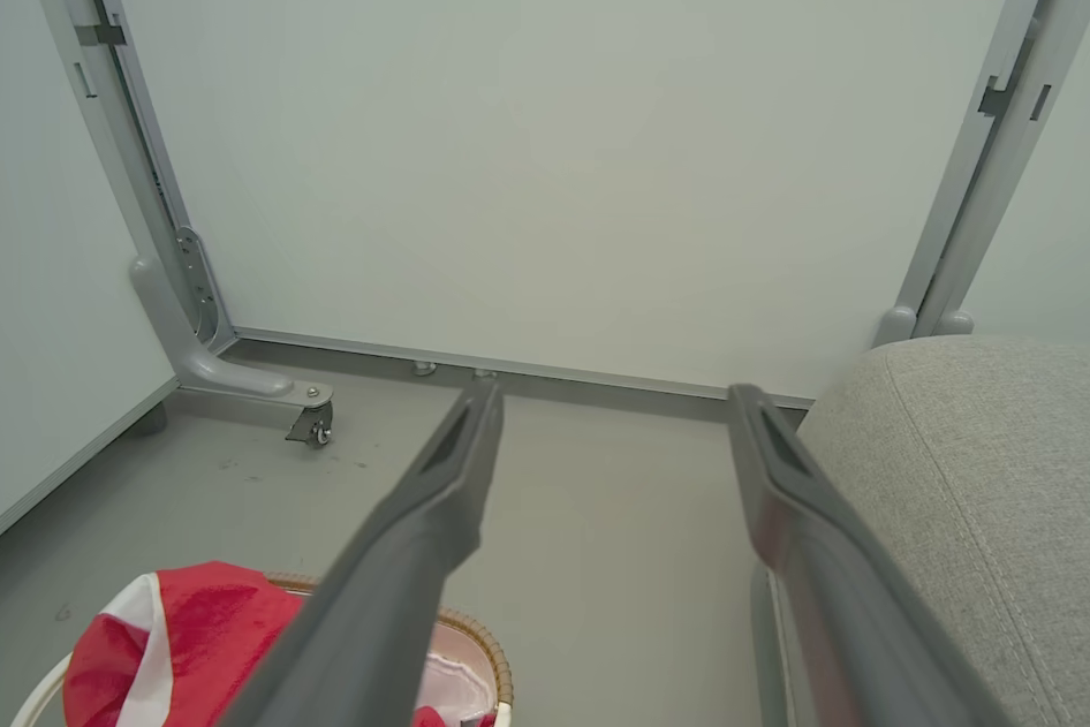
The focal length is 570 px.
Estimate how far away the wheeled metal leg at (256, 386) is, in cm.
69.8
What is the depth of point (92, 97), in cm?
58.4
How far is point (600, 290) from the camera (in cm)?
74.5
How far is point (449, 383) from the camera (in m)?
0.908
